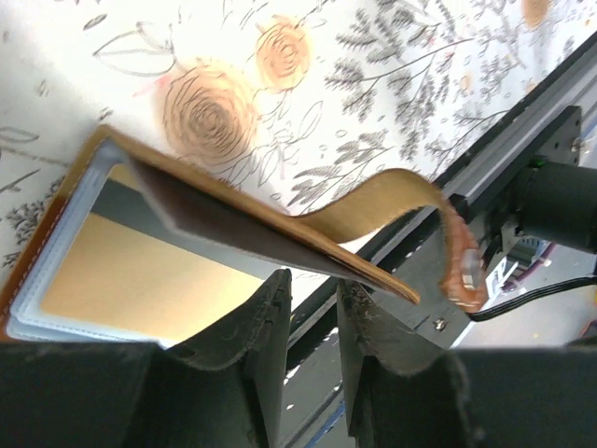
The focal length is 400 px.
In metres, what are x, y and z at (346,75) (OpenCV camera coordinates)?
(0.023, -0.072, 0.193)

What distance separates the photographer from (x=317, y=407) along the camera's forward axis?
0.25m

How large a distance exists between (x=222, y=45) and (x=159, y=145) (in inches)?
1.77

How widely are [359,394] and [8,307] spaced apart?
126mm

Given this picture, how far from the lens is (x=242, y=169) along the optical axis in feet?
0.57

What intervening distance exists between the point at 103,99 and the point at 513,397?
14.4 cm

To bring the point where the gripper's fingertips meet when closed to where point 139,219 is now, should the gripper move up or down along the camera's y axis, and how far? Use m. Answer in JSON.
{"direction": "up", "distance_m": 0.022}

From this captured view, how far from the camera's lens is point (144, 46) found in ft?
0.46

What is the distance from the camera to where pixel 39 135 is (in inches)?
5.06

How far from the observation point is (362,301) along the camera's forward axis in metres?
0.11

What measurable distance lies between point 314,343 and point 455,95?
0.577 ft

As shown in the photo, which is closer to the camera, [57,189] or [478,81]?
[57,189]

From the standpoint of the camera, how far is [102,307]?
0.15 meters

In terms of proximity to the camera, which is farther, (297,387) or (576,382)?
(297,387)

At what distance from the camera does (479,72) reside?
25.7 centimetres

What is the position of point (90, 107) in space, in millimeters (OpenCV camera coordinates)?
(-68, -38, 135)

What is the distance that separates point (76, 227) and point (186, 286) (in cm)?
4.9

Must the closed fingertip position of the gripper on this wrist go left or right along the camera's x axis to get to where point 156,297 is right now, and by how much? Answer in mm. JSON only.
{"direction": "left", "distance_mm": 63}

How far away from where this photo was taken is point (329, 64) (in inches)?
7.32

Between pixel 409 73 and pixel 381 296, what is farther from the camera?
pixel 381 296

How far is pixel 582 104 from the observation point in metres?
0.36

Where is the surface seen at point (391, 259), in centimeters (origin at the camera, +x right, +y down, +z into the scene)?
(6.1, 2.3, 25.8)

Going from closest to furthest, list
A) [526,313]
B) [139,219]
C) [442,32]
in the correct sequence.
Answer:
[139,219]
[442,32]
[526,313]

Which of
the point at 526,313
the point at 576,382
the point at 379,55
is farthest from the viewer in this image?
the point at 526,313

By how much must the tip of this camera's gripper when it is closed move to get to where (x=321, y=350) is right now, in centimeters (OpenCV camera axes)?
(0.8, 5.4, 8.7)

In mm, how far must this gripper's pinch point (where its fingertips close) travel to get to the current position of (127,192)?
75

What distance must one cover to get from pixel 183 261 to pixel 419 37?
17.0cm
